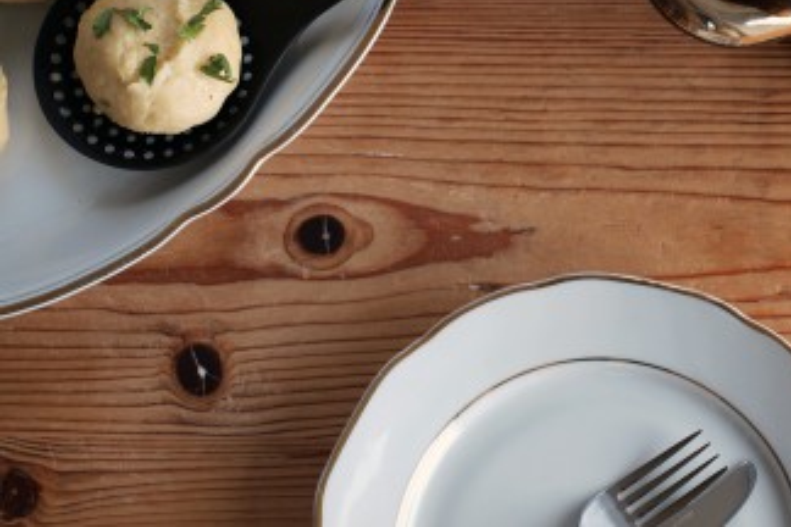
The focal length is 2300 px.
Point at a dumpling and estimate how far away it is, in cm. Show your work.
Location: (159, 54)
Edge pixels: (74, 47), (240, 62)
Size in the image = sqrt((240 - 74)^2 + (62 - 47)^2) = 167 px
True size ≈ 7.0 cm
Depth = focal length * true size / size in the image = 2300 * 7.0 / 167 = 96.4 cm
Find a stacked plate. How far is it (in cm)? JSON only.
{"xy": [589, 413], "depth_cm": 99.3}
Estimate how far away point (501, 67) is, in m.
1.03
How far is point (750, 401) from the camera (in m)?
0.98
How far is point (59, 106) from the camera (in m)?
1.00
